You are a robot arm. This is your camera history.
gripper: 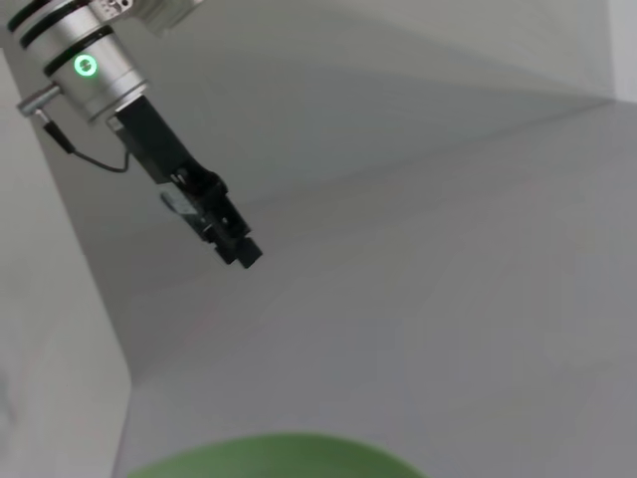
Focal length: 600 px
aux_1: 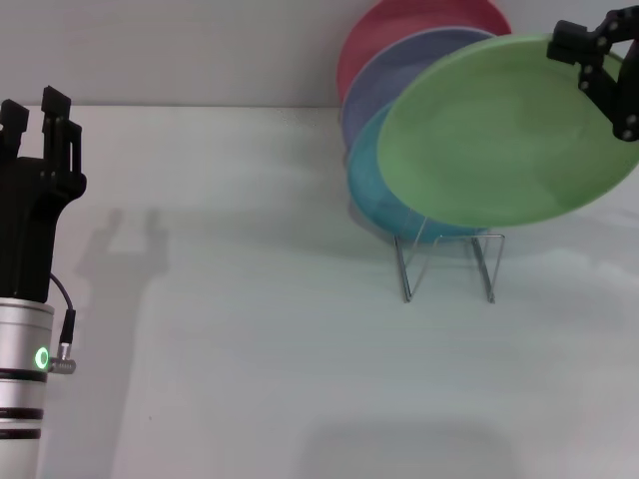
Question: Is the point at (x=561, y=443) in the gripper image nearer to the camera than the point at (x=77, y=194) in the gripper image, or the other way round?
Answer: The point at (x=561, y=443) in the gripper image.

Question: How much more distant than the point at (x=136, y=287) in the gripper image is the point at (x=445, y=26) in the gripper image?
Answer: Approximately 23.3 centimeters.

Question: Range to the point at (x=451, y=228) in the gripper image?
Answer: Approximately 107.5 centimeters.

